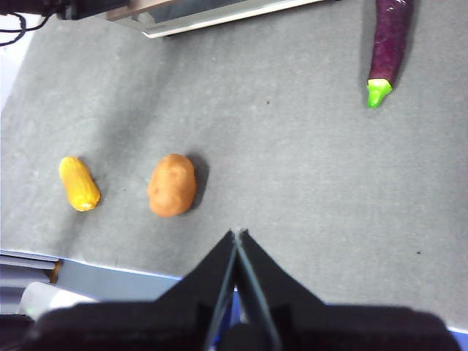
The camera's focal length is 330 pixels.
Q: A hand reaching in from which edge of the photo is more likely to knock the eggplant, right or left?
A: Right.
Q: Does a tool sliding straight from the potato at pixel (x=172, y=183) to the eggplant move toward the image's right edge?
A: Yes.
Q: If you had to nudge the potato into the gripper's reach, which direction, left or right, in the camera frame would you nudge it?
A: Right.
